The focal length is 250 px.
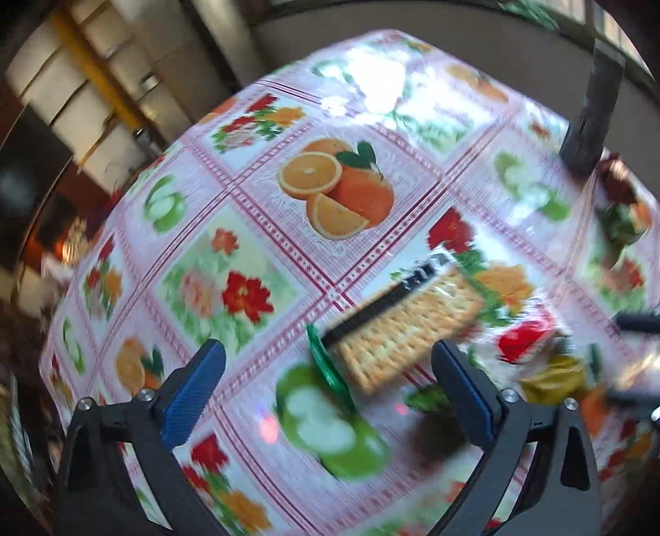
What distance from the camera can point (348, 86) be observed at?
0.686 feet

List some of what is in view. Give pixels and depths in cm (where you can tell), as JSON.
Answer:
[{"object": "bench", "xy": [264, 231], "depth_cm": 17.8}, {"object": "yellow packet", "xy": [553, 379]}, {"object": "green wrapper", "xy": [330, 375]}, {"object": "red-and-white packet", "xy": [524, 338], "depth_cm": 10.7}, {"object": "cracker packet", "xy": [408, 330], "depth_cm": 12.5}]

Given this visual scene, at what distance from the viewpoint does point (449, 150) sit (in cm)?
17.4

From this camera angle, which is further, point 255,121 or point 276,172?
point 255,121

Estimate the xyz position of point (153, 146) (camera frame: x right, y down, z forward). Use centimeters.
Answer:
(-126.0, -91.0, 134.9)

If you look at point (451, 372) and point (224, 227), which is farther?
point (224, 227)

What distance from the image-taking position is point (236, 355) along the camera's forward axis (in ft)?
0.533

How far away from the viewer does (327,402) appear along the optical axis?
137 mm

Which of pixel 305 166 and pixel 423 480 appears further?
pixel 305 166

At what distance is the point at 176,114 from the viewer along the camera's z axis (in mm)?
1389

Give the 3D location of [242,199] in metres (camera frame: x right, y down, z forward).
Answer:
(-0.067, -0.057, 0.186)

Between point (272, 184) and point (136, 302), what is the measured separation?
16.3 centimetres

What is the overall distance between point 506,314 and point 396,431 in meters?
0.098

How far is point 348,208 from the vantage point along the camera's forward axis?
17.3cm

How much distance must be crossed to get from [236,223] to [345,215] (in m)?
0.082

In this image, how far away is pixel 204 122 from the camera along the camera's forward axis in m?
0.244

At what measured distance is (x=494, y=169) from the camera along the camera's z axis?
165 mm

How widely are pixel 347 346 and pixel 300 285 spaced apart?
0.182ft
